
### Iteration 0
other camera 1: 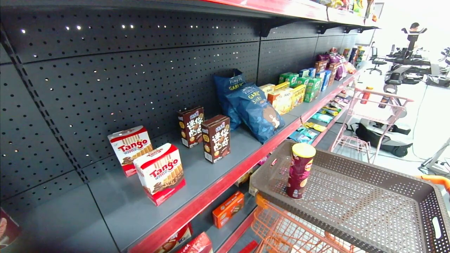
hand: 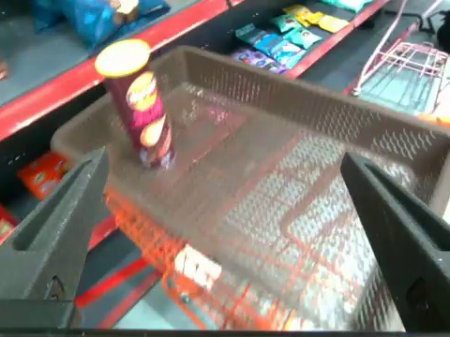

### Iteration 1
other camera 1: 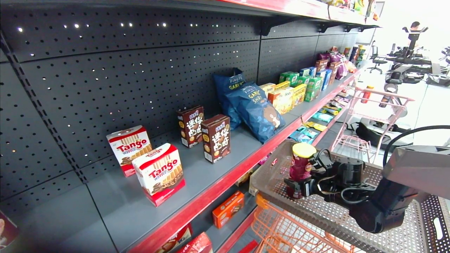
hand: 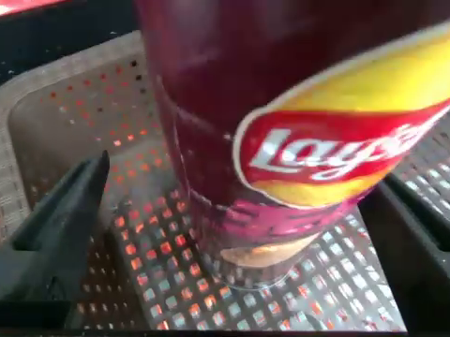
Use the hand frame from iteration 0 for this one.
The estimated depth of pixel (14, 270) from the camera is 64 mm.
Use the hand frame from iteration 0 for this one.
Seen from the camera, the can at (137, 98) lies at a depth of 384 mm.

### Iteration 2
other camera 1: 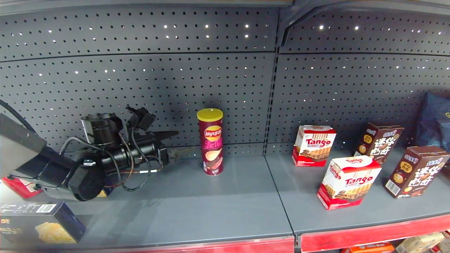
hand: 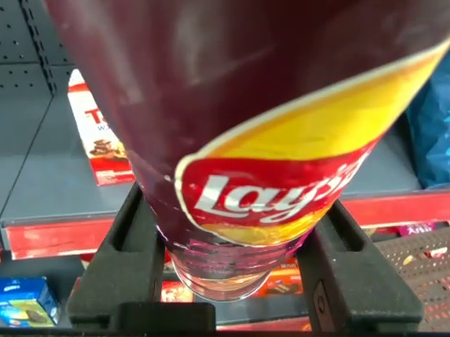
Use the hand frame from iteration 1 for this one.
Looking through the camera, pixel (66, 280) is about 78 mm away.
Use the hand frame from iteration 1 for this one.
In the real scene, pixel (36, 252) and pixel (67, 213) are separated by 14 mm, point to point.
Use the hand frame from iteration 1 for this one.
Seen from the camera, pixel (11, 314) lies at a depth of 59 mm.
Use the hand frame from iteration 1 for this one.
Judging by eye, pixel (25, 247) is 72 mm from the camera.
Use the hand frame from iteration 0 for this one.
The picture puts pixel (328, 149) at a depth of 524 mm.
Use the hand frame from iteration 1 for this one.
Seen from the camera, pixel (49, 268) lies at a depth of 69 mm.
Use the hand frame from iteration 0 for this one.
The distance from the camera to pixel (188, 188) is 481 mm.
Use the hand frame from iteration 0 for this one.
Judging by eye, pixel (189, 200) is 467 mm from the camera.
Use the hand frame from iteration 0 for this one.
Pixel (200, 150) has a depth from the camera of 529 mm.
